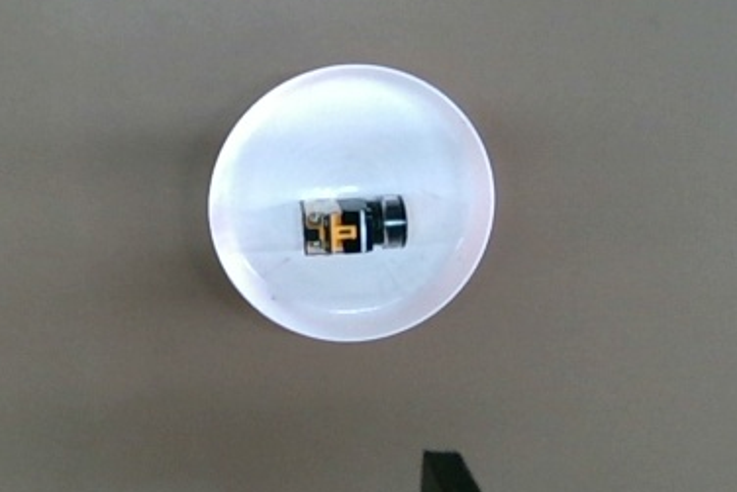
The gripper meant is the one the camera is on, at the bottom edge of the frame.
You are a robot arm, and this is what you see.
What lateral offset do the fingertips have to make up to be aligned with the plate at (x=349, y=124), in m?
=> 0.074 m right, approximately.
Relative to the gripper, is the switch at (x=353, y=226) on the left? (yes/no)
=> No
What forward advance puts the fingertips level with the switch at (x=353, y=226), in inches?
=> 12.3 in or so.
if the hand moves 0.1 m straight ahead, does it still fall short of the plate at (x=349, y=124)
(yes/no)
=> Yes
